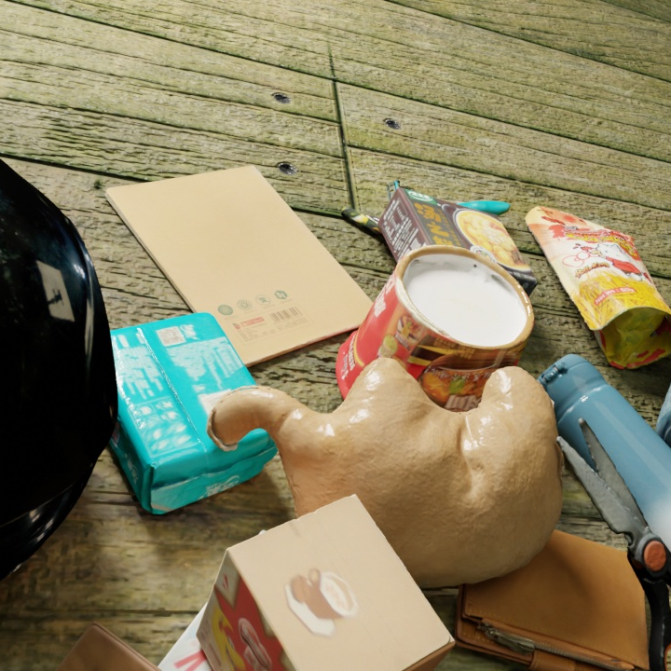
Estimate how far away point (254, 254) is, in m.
0.709
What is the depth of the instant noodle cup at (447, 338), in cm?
65.0
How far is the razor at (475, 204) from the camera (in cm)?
85.4
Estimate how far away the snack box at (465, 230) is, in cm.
76.1
